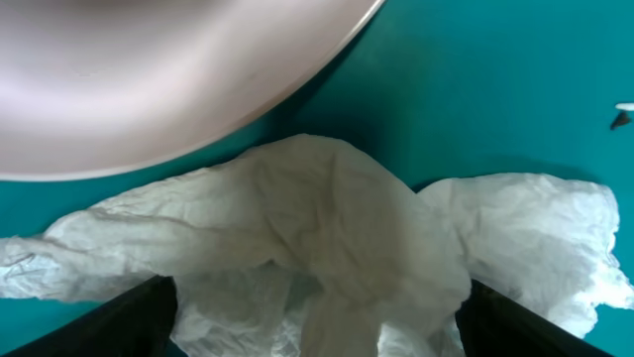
Question: Give me the range from the camera to point x=88, y=149.
Options: 2.4 centimeters | 13.2 centimeters | 7.5 centimeters | 4.3 centimeters
Answer: 7.5 centimeters

Question: What depth does the camera see point x=607, y=22 at?
Options: 14.9 centimeters | 4.5 centimeters | 8.2 centimeters
Answer: 8.2 centimeters

Question: what depth is point x=66, y=39 at
Options: 12.5 centimeters | 7.8 centimeters | 4.9 centimeters
Answer: 7.8 centimeters

